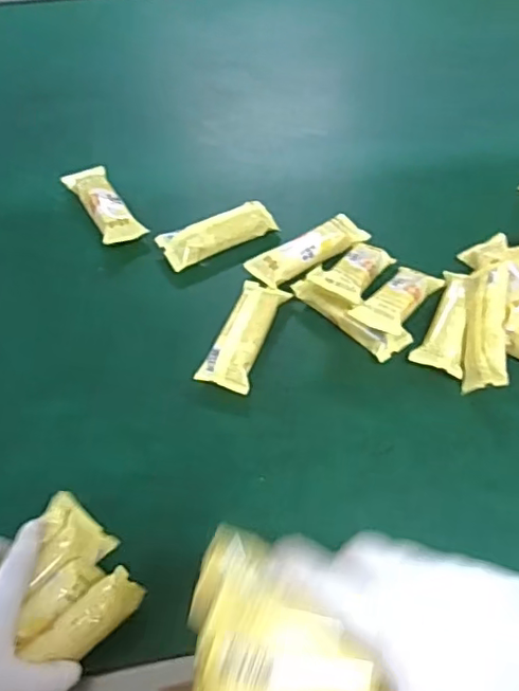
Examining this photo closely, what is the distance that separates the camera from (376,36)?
0.948m

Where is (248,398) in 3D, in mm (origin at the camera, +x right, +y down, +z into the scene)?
(-10, 52, 600)

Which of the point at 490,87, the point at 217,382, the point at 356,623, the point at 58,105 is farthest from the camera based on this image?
the point at 490,87

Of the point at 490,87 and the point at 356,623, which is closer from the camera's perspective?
the point at 356,623

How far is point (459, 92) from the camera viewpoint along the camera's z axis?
934 mm

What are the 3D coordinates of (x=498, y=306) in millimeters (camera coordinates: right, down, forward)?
(234, -37, 600)

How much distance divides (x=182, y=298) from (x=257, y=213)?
0.468 ft

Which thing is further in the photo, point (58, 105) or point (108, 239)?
point (58, 105)

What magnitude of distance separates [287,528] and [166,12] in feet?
2.409

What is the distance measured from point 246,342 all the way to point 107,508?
0.201m

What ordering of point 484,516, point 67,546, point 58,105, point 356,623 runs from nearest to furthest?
1. point 356,623
2. point 67,546
3. point 484,516
4. point 58,105

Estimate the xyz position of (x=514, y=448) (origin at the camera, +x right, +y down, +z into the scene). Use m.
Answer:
(0.238, 0.097, 0.569)

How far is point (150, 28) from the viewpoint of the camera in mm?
885

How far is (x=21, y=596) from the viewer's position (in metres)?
0.456

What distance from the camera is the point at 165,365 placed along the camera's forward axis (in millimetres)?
621

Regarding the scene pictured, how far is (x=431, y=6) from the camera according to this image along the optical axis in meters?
0.980

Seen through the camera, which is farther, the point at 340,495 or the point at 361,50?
the point at 361,50

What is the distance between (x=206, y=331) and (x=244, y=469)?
0.151 m

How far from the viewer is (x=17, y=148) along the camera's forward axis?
0.795 m

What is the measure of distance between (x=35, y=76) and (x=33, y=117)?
0.059 metres

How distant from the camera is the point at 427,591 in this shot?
302 millimetres

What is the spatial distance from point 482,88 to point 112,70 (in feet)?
1.765

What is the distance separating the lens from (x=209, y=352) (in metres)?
0.621
